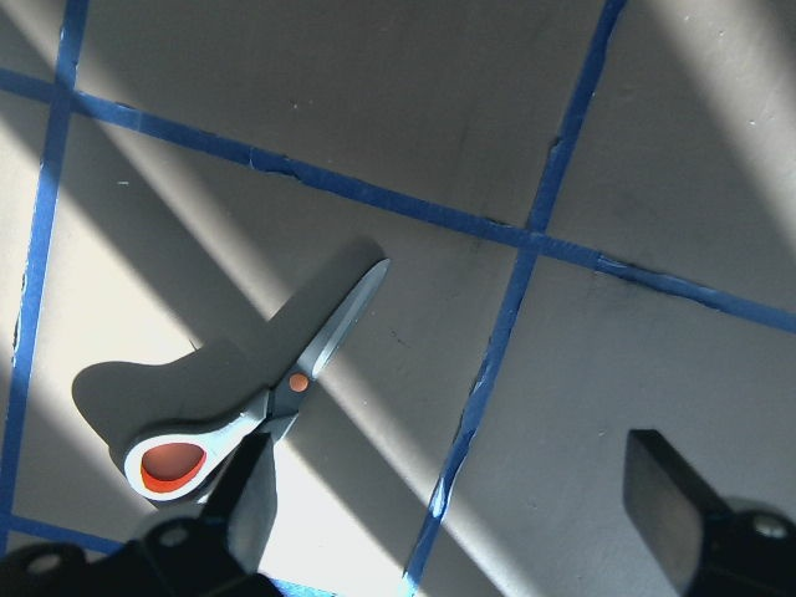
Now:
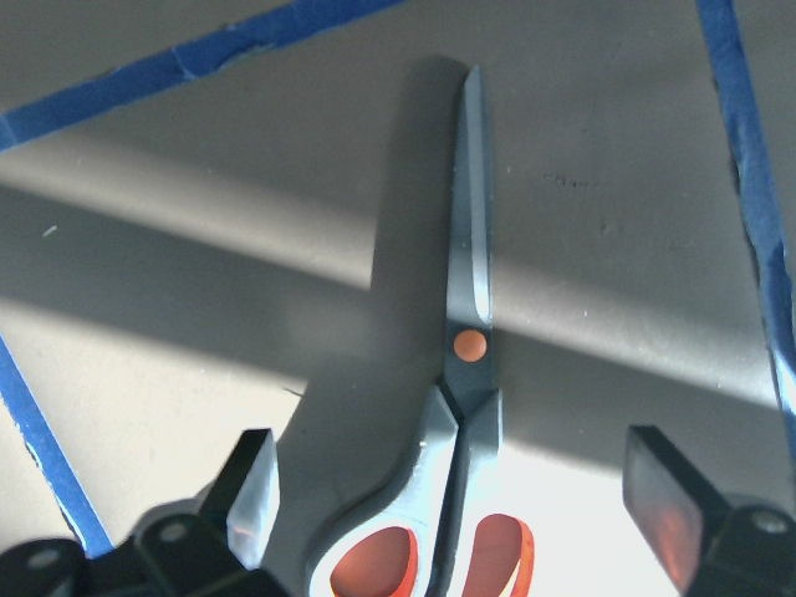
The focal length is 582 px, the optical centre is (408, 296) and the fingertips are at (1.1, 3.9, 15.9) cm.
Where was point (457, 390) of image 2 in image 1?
[277, 400]
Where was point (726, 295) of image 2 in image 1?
[436, 437]
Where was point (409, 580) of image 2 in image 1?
[187, 478]
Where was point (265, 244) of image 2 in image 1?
[230, 265]
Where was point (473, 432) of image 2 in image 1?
[271, 424]
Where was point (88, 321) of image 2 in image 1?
[109, 239]
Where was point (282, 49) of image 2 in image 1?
[304, 186]
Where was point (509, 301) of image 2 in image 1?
[332, 373]
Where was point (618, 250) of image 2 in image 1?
[399, 384]
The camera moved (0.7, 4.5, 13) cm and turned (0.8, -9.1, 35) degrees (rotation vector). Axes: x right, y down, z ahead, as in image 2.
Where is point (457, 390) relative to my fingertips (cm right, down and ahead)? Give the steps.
Match in image 1: (277, 400)
Lens distortion: small
Without the rotation = (277, 400) rotated by (-0.8, 9.1, -35) degrees = (450, 435)
Disparity in y = 435 - 390 = 45 px
Pixels from centre = 435 - 296 = 139 px
Depth = (focal length · move down - pixels from centre · move ahead) / disparity = (582 · 4.5 - 139 · 13) / 45 = (2619 - 1807) / 45 = 812 / 45 = 18.0 cm
Right of the camera = (x - centre x) · depth / focal length = (457 - 408) · 18.0 / 582 = 1.5 cm
Down from the camera = (y - centre y) · depth / focal length = (390 - 296) · 18.0 / 582 = 2.9 cm
From the fingertips = (right, down, depth) - fingertips = (1.5, 2.9, 18.0) - (1.1, 3.9, 15.9) = (0.4, -1.0, 2.1) cm
Would closing now pinch that exact spot? no
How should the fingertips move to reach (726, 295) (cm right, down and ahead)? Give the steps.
Match in image 1: (436, 437)
Lens distortion: small
Without the rotation = (436, 437) rotated by (-0.8, 9.1, -35) degrees = (606, 379)
Disparity in x = 606 - 726 = -120 px
Pixels from centre = 606 - 408 = 198 px
Depth = (focal length · move right - pixels from centre · move ahead) / disparity = (582 · 0.7 - 198 · 13) / (-120) = (407.4 - 2574) / (-120) = -2166.6 / (-120) = 18.1 cm
Right of the camera = (x - centre x) · depth / focal length = (726 - 408) · 18.1 / 582 = 9.9 cm
Down from the camera = (y - centre y) · depth / focal length = (295 - 296) · 18.1 / 582 = 0.0 cm
From the fingertips = (right, down, depth) - fingertips = (9.9, 0.0, 18.1) - (1.1, 3.9, 15.9) = (8.8, -3.9, 2.2) cm
Would closing now pinch that exact spot? no
